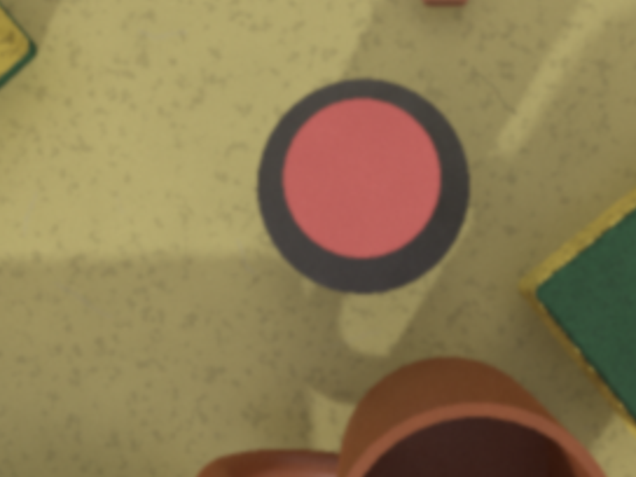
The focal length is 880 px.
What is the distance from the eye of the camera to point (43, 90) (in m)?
0.277

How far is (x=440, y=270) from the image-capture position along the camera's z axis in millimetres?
269

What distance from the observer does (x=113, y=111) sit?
27.5 centimetres

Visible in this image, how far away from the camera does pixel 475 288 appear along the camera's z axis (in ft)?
0.880

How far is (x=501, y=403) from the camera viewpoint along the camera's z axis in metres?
0.193

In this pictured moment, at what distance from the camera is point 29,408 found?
27.7cm

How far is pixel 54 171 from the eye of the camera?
0.907ft

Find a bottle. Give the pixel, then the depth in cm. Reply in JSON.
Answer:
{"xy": [363, 185], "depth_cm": 17.2}
